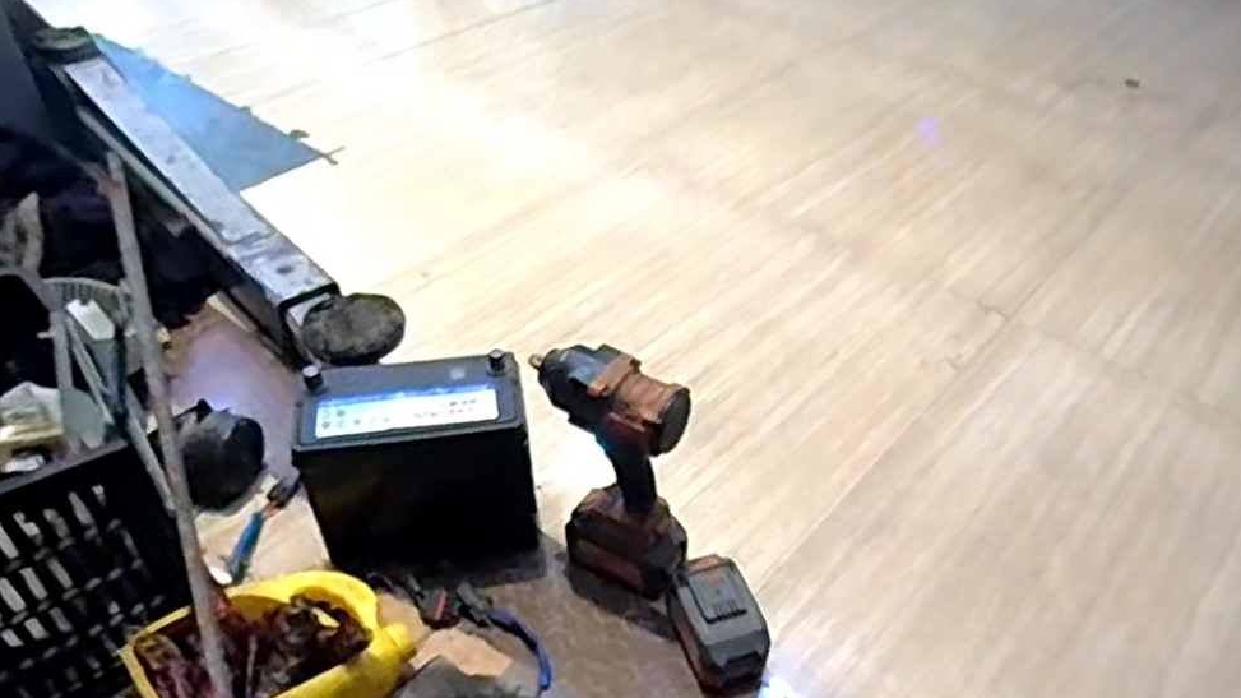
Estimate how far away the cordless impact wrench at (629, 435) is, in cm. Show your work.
Edge pixels: (603, 345), (653, 598)
Real size parallel to the image plane: about 27.5 cm
Size in pixels = sqrt((653 - 603)^2 + (598 - 345)^2) = 258 px
Focal length: about 920 px
Distance from the camera = focal length * real size / size in pixels = 920 * 27.5 / 258 = 98.1 cm
